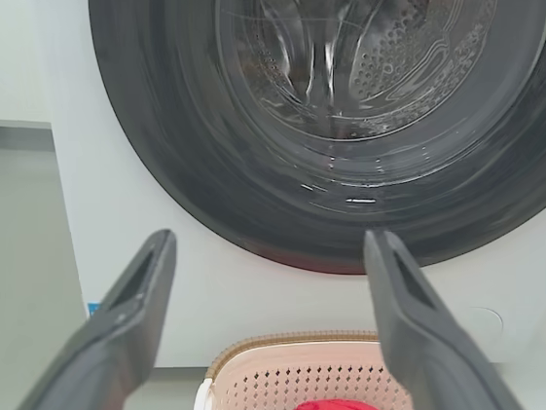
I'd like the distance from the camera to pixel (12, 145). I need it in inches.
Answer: 46 in.
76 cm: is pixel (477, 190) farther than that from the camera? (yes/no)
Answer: No.
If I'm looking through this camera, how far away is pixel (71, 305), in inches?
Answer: 29 in.
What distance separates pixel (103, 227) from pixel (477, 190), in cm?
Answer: 40 cm.
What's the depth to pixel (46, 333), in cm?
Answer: 69 cm.
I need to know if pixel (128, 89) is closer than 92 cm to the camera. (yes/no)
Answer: Yes.
